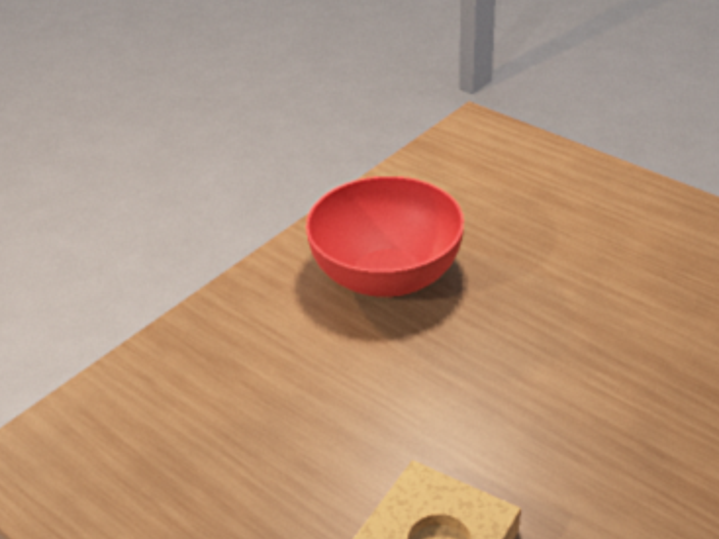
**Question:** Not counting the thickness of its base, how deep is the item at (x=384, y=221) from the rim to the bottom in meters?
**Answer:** 0.050

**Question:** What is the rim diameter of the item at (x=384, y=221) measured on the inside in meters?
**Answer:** 0.119

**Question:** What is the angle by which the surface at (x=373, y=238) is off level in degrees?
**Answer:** 35

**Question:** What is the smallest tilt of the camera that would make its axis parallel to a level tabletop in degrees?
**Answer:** 40

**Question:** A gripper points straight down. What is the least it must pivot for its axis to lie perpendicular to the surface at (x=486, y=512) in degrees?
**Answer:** 0

